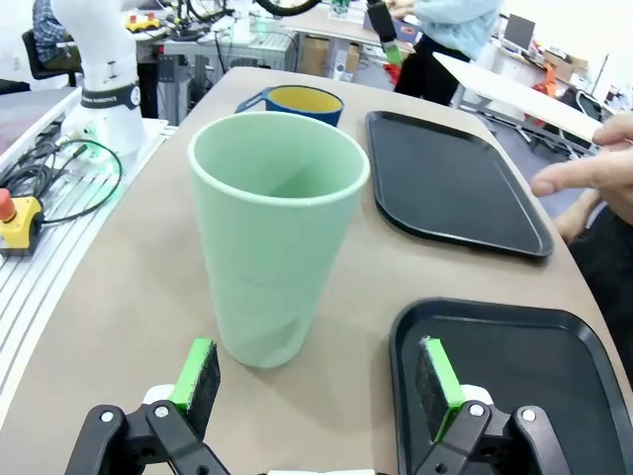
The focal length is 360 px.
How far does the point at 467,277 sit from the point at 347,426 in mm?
213

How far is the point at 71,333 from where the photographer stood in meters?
0.239

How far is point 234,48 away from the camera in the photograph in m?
1.438

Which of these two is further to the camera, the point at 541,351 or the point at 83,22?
the point at 83,22

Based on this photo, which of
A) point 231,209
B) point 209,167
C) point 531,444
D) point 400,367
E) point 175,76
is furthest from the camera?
point 175,76

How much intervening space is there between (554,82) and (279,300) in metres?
4.037

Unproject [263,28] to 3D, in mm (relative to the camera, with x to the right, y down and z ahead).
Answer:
(-306, -1234, 1763)

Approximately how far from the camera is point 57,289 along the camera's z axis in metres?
0.409

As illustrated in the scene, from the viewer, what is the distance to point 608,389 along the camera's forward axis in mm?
264

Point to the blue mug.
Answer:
(292,98)

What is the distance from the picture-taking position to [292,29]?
54.32 inches

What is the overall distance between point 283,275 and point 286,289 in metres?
0.012

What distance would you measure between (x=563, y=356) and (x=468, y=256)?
0.521 ft

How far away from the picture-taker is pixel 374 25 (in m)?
0.460

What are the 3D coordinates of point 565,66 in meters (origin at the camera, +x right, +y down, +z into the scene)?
(2.638, -1.908, 2.822)

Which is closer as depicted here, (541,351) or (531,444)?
(531,444)

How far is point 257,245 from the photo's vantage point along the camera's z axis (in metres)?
0.155

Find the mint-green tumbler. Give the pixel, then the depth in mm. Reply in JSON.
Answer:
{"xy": [278, 247], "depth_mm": 157}

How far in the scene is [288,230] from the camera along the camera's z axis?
0.149 m
